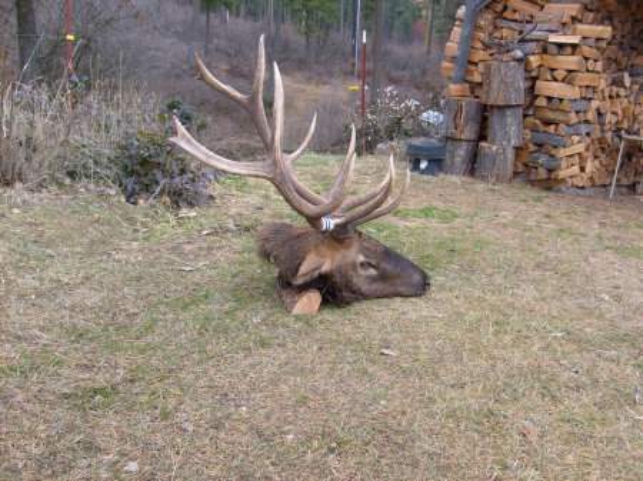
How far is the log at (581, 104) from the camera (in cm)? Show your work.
Opposite edges: (569, 106), (591, 104)
Real span: about 29.4 cm
Span in the image = sqrt((591 - 569)^2 + (106 - 104)^2) = 22 px
Focal length: about 620 px
Depth = focal length * real span / span in the image = 620 * 29.4 / 22 = 828.5 cm
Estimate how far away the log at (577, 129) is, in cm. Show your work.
Opposite edges: (563, 128), (591, 128)
Real span: about 36.5 cm
Span in the image = 591 - 563 = 28 px
Depth = focal length * real span / span in the image = 620 * 36.5 / 28 = 808.2 cm
